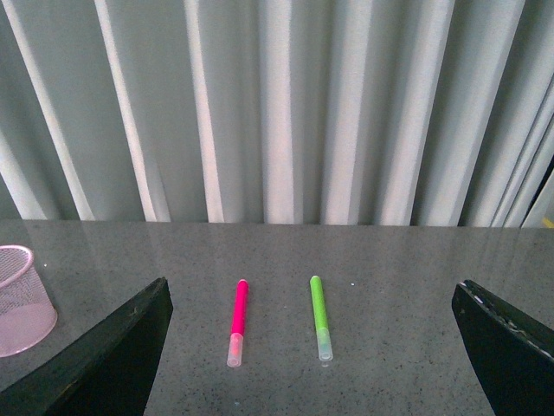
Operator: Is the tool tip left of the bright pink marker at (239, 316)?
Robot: no
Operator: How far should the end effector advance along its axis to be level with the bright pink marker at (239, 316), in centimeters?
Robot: approx. 23.9 centimeters
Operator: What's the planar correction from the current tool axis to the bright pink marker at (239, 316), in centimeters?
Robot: 5.8 centimeters to the left, then 26.7 centimeters down
